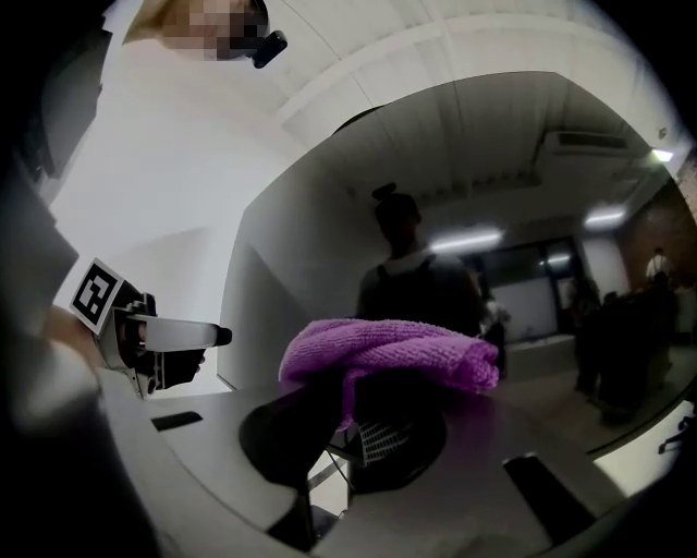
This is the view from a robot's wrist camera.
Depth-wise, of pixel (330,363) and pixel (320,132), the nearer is pixel (330,363).
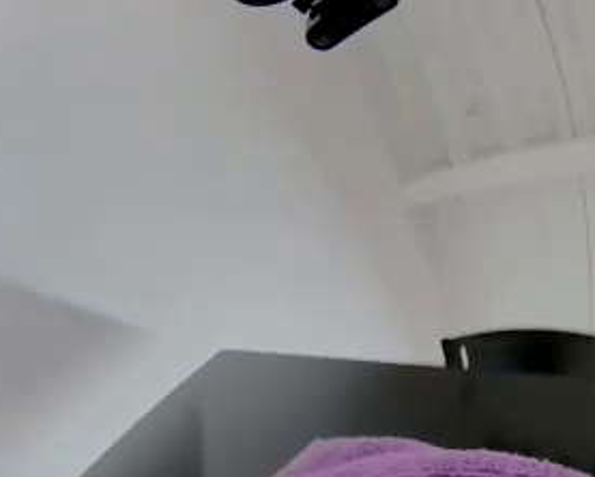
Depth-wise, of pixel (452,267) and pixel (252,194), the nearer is pixel (252,194).
